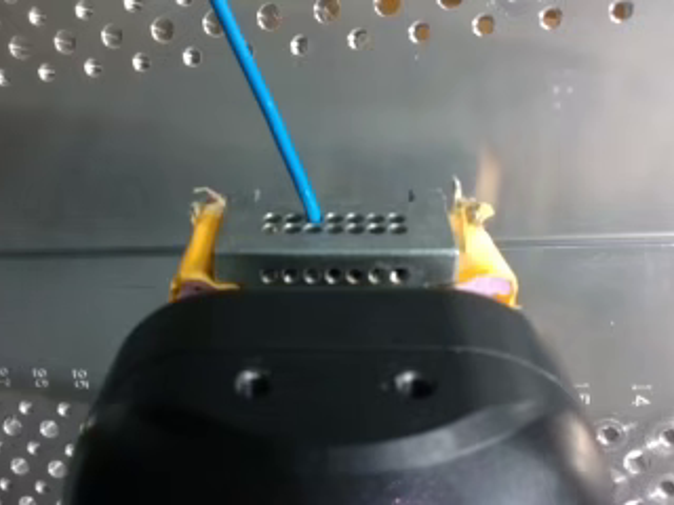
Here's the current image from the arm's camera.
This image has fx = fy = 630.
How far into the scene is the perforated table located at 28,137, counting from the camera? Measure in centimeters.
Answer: about 24.5 cm
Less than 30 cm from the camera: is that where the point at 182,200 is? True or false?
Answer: true
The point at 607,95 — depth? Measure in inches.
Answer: about 7.9 in
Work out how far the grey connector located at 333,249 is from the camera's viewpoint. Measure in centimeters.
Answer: about 11.8 cm
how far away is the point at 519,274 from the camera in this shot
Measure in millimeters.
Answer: about 218 mm
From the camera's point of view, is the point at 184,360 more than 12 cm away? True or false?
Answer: false
